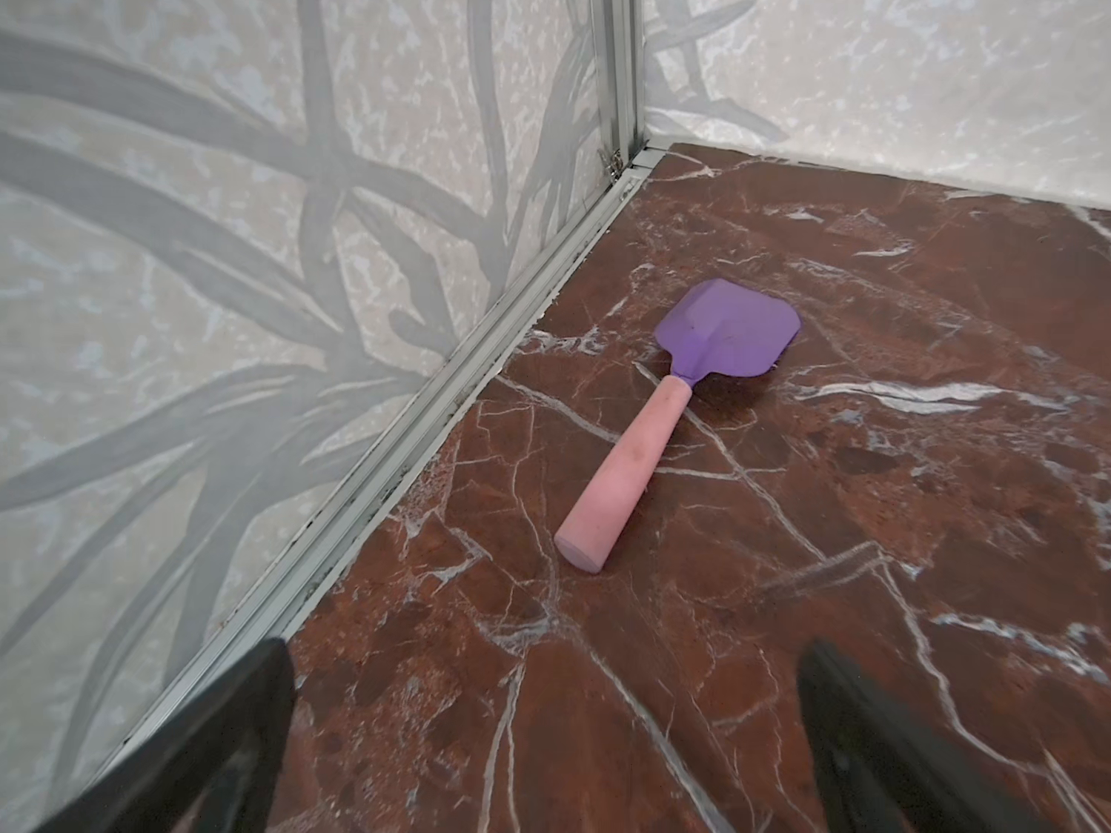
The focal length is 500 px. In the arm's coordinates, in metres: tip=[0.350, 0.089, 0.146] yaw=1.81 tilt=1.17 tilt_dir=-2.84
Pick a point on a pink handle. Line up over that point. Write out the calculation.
Pink handle: pixel (589, 531)
Where the gripper would land: (596, 760)
Error right in the image ~ 0.004 m
Error up in the image ~ 0.079 m
Image right, in the arm's axes = (cos(yaw), sin(yaw)) = (cos(1.81), sin(1.81)) = (-0.237, 0.972)
Image up, in the arm's axes = (-sin(yaw), cos(yaw)) = (-0.972, -0.237)
Move = error right * image right + error up * image up = 0.004 * (-0.237, 0.972) + 0.079 * (-0.972, -0.237) = (-0.078, -0.015) m
Target = tip + move = (0.350, 0.089) + (-0.078, -0.015) = (0.272, 0.074) m
Distance to move = sqrt((-0.078)**2 + (-0.015)**2) = 0.079 m
Already lined up (within 0.02 m)? 0.079 >= 0.02, so no
